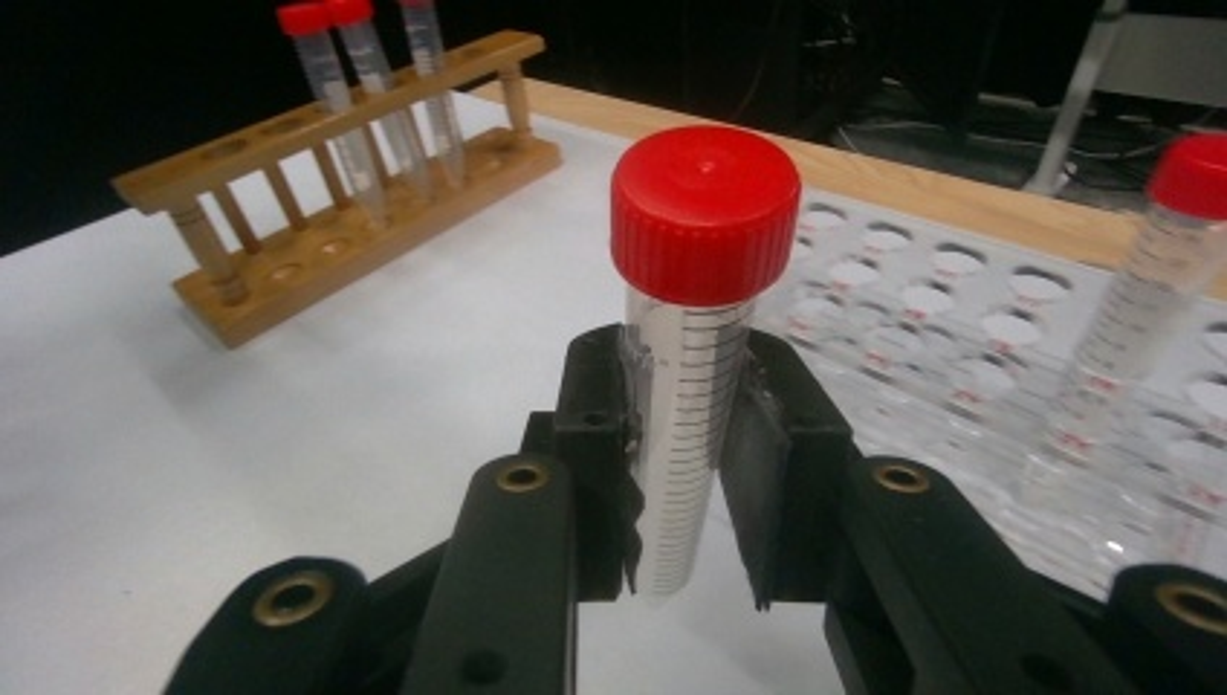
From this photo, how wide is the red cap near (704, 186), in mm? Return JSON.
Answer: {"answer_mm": 16}
